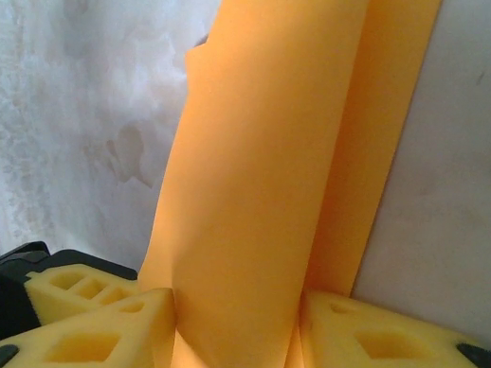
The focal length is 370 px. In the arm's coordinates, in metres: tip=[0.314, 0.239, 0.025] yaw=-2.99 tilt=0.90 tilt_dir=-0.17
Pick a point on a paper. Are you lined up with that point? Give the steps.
Paper: at (268, 153)
Going straight down, the gripper lands at: (242, 307)
Offset right in the picture ~ 0.010 m
Offset up in the picture ~ 0.041 m
Picture right, in the arm's axes = (cos(yaw), sin(yaw)) = (cos(-2.99), sin(-2.99)) = (-0.989, -0.151)
Picture up, in the arm's axes = (-sin(yaw), cos(yaw)) = (0.151, -0.989)
Move = offset right * picture right + offset up * picture up = 0.010 * (-0.989, -0.151) + 0.041 * (0.151, -0.989) = (-0.004, -0.042) m
Goal = tip + move = (0.314, 0.239) + (-0.004, -0.042) = (0.310, 0.197) m
Length of the move = sqrt((-0.004)**2 + (-0.042)**2) = 0.042 m
Lined up (within 0.02 m)? 0.042 >= 0.02, so no
